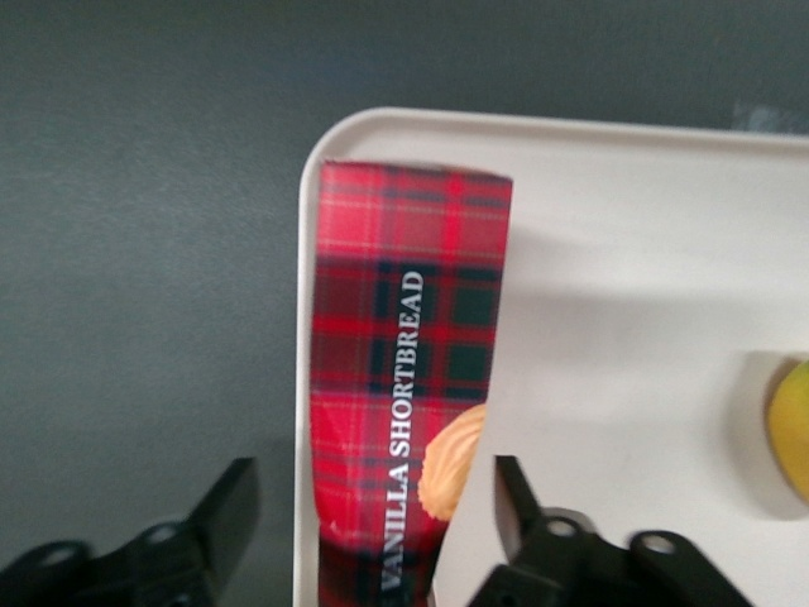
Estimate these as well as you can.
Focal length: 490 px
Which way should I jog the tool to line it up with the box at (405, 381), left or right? Right.
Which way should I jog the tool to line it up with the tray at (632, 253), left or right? Right.
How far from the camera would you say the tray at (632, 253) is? 8.3 in.
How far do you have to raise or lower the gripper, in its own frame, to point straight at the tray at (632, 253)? Up: 2.7 in.
